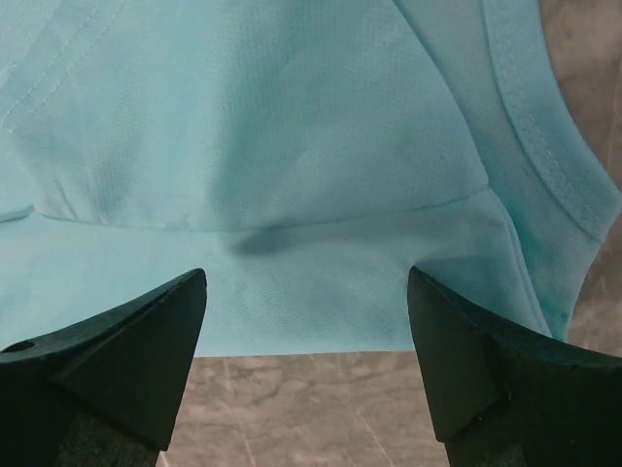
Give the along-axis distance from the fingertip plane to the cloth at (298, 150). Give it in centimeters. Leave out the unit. 2.7
